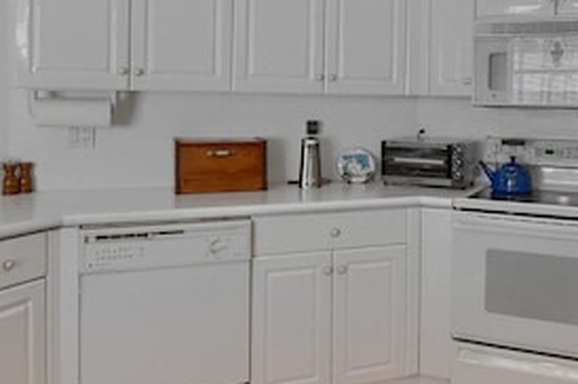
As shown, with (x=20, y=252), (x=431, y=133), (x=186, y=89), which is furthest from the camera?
(x=431, y=133)

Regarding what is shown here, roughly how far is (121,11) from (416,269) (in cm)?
170

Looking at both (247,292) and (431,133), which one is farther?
(431,133)

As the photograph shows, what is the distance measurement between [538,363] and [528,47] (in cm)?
140

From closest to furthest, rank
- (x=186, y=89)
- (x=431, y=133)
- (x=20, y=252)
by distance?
(x=20, y=252)
(x=186, y=89)
(x=431, y=133)

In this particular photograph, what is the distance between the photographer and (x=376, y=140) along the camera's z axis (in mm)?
3396

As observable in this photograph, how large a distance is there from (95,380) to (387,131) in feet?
5.84

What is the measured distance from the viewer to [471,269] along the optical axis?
106 inches

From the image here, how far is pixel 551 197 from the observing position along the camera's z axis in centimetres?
276

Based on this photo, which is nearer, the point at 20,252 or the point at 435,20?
the point at 20,252

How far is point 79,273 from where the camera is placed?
8.22 feet

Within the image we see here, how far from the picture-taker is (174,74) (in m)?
2.81

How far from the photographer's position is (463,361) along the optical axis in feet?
9.05

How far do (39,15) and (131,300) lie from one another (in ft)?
3.92

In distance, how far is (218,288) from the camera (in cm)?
263

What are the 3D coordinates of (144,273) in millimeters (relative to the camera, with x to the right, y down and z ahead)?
(-517, 288, 2551)

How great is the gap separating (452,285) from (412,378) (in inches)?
19.6

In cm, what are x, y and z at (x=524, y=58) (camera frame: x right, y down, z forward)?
(112, -63, 276)

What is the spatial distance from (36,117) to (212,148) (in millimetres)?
732

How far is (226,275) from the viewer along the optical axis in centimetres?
263

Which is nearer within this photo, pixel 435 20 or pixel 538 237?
pixel 538 237

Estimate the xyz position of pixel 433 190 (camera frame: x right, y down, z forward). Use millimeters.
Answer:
(697, -5, 2931)

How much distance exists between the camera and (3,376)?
236 cm
